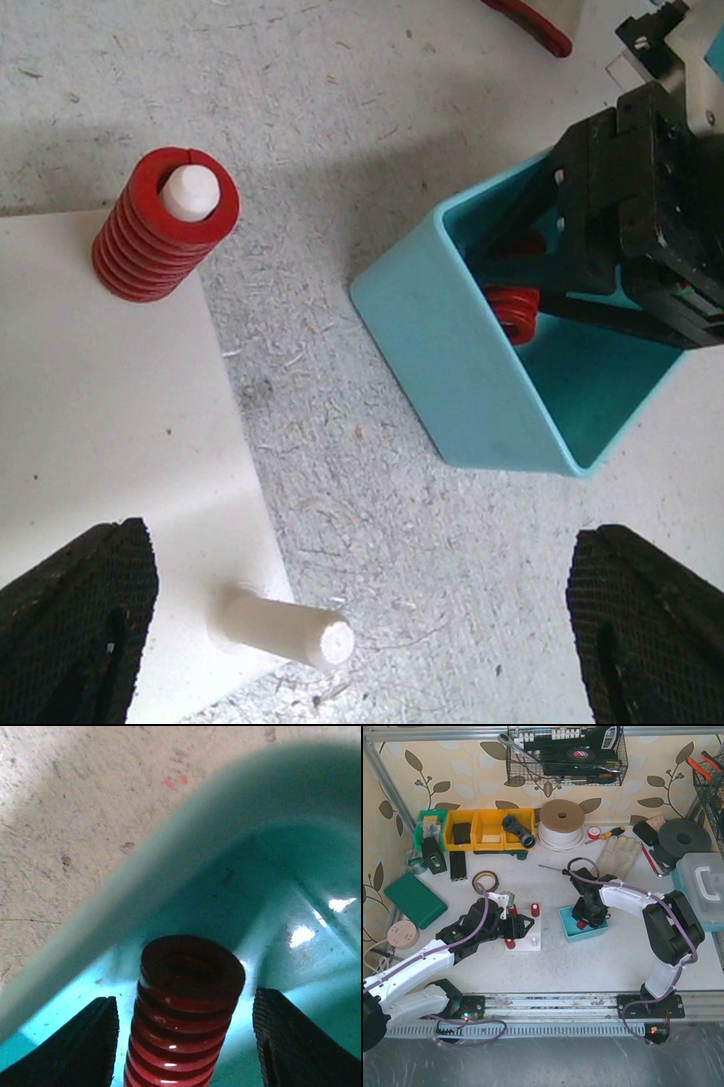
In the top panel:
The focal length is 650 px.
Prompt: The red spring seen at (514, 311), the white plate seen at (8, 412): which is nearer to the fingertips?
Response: The white plate

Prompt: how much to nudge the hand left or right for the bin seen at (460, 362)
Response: Right: 33 mm

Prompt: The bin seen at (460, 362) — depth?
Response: 237 mm

